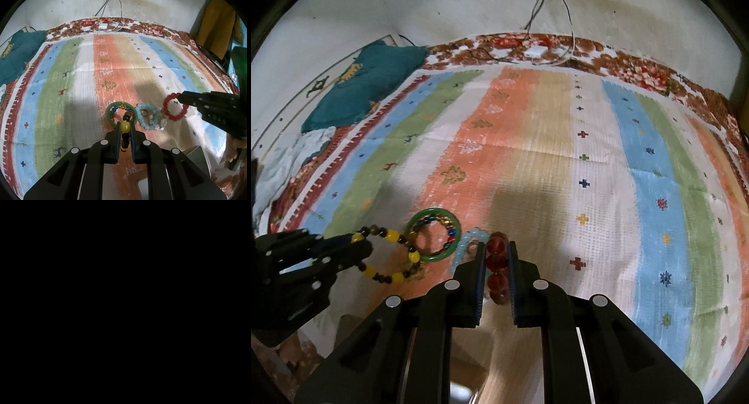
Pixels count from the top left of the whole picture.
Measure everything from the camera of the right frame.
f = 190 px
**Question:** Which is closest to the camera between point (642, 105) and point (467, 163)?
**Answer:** Point (467, 163).

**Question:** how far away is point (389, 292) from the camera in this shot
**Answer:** 19.2 centimetres.

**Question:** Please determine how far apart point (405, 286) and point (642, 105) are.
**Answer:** 66.9 centimetres.

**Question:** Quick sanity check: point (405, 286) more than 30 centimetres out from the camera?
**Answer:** No.

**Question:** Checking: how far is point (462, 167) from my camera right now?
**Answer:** 29.1 centimetres.

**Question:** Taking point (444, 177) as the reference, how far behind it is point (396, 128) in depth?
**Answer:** 10.9 centimetres.

